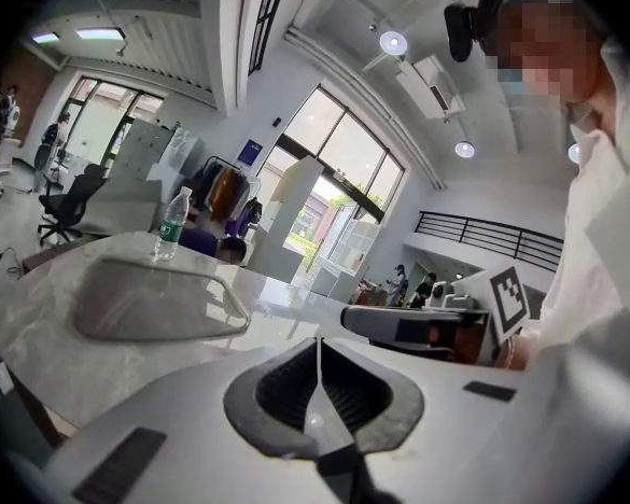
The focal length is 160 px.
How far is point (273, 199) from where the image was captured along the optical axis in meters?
2.437

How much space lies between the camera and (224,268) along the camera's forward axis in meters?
0.595

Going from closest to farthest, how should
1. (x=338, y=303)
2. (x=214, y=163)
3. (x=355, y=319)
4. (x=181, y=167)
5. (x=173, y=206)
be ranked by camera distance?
1. (x=355, y=319)
2. (x=173, y=206)
3. (x=338, y=303)
4. (x=181, y=167)
5. (x=214, y=163)

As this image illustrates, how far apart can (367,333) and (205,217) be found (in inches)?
125.34

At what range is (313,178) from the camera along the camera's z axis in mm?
1953

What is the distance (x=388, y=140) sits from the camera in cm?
382.8

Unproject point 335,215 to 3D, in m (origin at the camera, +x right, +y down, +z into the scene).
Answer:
(0.574, -1.018, 4.469)

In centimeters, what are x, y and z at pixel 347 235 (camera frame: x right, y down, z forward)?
(76.0, -39.5, 375.0)

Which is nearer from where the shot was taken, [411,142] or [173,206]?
[173,206]

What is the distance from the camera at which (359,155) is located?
392.6 centimetres

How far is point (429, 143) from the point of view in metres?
4.062

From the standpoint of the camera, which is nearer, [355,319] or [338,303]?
[355,319]

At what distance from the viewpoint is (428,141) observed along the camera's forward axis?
4016mm

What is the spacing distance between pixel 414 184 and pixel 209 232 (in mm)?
5681

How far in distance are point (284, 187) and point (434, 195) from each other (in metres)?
5.240

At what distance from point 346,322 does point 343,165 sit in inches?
171.96

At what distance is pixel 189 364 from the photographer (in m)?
0.185
